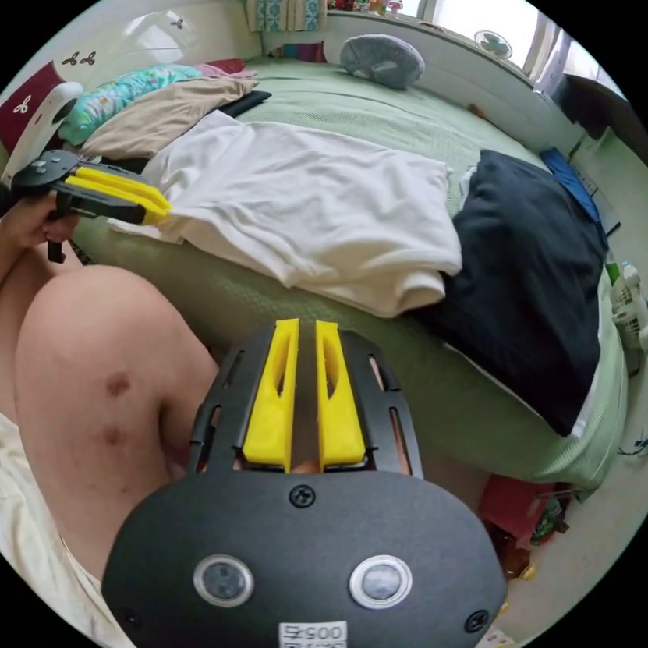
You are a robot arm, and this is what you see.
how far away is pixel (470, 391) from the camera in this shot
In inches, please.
Approximately 8.3 inches.
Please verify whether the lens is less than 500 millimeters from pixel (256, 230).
Yep.
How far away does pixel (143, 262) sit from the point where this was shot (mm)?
Approximately 271 millimeters.
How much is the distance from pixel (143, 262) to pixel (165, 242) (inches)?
Approximately 2.5 inches.
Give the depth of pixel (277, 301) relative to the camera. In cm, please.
Approximately 23.6 centimeters.
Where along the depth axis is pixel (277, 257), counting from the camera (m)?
Approximately 0.234 meters.
